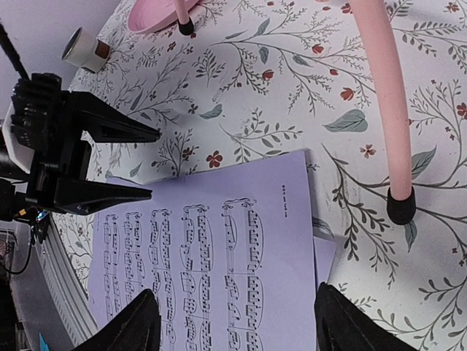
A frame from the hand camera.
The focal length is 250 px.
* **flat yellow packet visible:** no
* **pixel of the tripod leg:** (x=383, y=102)
